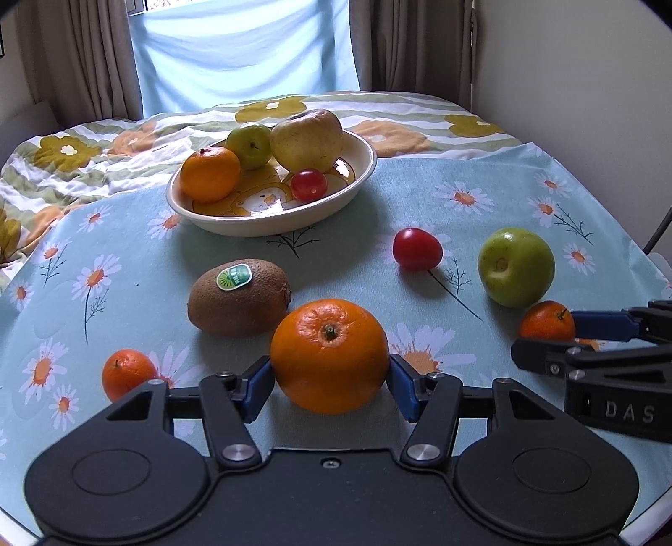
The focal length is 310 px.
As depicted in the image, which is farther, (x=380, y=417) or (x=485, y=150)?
(x=485, y=150)

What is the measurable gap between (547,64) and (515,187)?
874mm

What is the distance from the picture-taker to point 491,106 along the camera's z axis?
1.052 meters

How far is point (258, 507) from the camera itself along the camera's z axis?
46 mm

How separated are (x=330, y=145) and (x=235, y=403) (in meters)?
0.242

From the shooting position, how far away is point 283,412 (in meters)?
0.158

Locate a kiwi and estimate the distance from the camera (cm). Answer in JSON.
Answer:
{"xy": [238, 296], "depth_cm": 16.9}

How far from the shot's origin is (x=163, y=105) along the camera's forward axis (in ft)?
4.219

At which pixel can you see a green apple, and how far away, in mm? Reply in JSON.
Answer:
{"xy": [515, 267], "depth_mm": 167}

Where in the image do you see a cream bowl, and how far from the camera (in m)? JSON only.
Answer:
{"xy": [235, 223], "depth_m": 0.211}

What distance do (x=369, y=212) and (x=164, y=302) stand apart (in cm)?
18.6

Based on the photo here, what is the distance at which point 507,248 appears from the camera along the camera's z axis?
0.172m

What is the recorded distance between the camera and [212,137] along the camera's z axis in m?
0.878

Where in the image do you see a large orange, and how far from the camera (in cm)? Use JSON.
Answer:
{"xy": [330, 355], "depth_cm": 12.6}

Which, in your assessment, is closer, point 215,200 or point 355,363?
point 355,363

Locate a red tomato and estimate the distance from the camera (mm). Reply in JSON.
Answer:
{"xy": [417, 248], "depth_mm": 207}

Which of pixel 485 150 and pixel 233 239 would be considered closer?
pixel 233 239

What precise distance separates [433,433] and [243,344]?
0.142 metres

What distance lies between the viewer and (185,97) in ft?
4.186

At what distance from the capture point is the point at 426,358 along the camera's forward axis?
0.175 meters

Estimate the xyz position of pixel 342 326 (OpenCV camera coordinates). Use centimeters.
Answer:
(0.5, 1.5, 13.3)

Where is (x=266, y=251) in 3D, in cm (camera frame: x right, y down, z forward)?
(-5.0, -3.1, 24.1)

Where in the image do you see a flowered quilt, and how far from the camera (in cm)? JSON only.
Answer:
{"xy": [84, 156], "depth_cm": 86.6}
